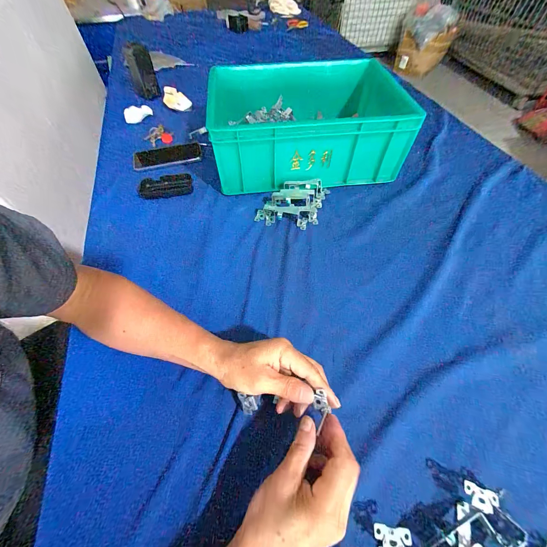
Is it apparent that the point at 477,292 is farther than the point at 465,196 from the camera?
No

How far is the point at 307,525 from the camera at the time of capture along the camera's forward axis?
212mm

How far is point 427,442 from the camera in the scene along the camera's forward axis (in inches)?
12.18

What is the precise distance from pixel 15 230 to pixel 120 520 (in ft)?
1.099

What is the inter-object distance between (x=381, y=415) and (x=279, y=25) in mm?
1718

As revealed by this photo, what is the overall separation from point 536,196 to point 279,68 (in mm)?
641

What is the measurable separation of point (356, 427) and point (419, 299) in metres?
0.232

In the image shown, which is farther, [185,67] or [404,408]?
[185,67]

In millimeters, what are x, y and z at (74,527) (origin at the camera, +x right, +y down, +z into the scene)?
(-212, 272, 274)

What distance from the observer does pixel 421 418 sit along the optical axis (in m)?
0.327

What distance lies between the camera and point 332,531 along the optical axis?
0.697 ft

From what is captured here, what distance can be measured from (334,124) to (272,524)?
54.8 centimetres

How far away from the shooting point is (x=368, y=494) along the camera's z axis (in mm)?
282

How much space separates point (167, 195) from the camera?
0.565 metres

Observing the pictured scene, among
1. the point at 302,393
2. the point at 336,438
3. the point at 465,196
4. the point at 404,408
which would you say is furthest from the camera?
the point at 465,196

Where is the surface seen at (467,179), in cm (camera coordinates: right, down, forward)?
(43.6, -21.1, 57.7)

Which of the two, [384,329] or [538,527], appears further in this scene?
[384,329]

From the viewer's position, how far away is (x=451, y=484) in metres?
0.284

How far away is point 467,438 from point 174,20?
6.505ft

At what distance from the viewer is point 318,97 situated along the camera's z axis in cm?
65.9

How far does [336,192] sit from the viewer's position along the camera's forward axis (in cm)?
57.2

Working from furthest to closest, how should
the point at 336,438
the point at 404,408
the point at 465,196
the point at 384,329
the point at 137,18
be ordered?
the point at 137,18
the point at 465,196
the point at 384,329
the point at 404,408
the point at 336,438

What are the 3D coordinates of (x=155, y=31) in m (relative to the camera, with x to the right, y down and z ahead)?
(-0.639, -1.308, 1.388)
